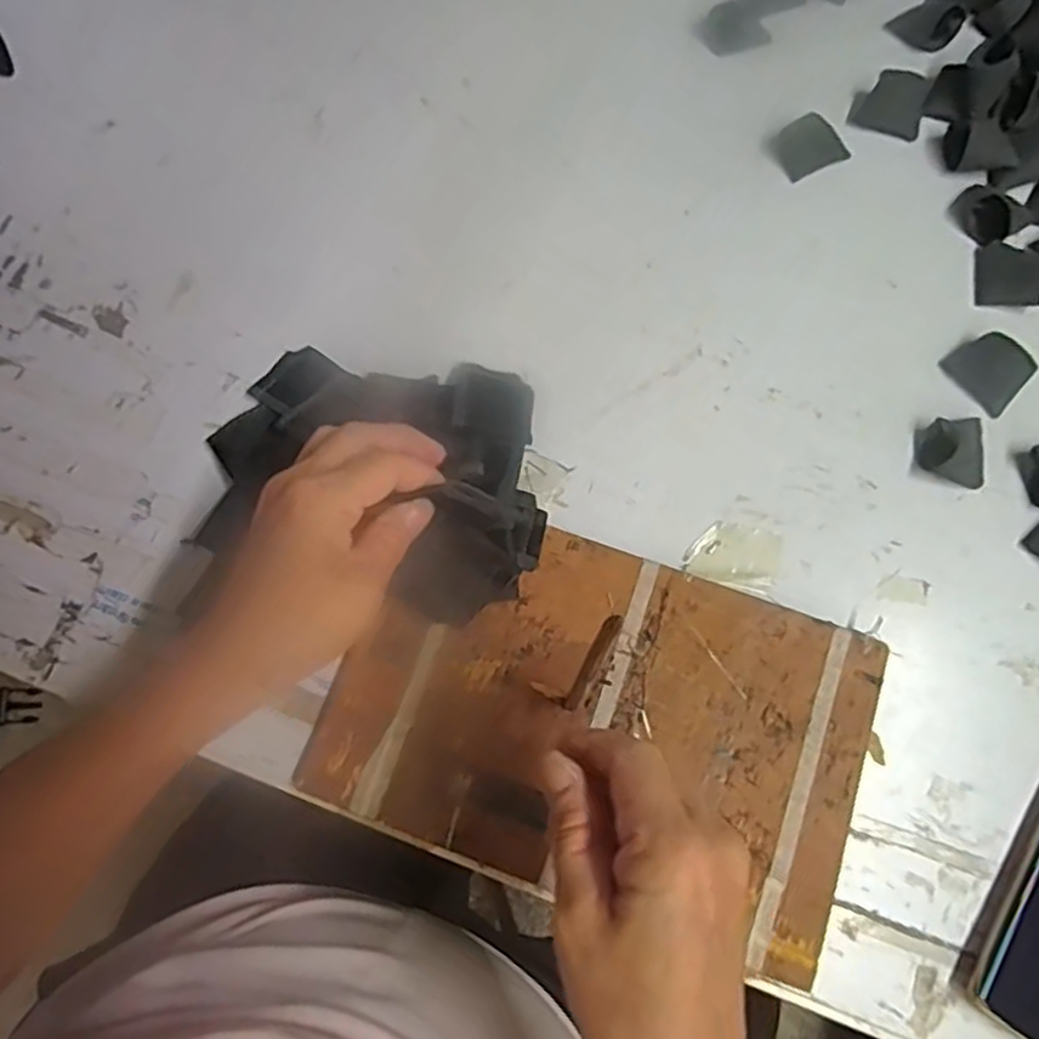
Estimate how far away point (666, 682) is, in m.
0.391
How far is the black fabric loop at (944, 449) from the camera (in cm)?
43.8
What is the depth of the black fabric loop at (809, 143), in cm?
50.1
